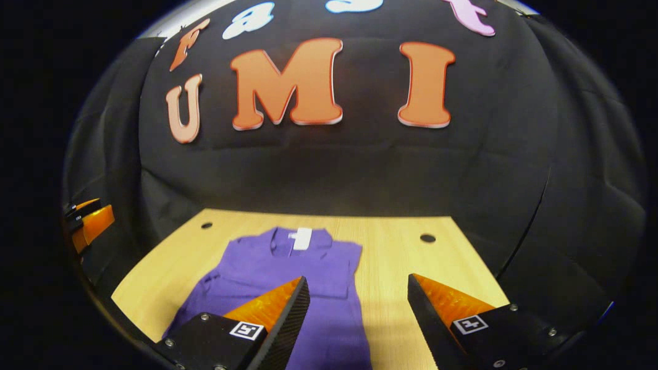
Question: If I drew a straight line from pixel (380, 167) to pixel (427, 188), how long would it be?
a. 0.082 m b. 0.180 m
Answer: b.

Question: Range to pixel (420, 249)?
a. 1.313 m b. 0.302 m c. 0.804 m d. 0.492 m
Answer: d.

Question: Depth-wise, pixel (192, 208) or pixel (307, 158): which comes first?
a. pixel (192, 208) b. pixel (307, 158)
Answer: b.

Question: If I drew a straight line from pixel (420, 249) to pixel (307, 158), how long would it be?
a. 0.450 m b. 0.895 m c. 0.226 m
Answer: a.

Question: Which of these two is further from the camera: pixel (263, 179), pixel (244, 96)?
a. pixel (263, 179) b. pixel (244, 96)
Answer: a.

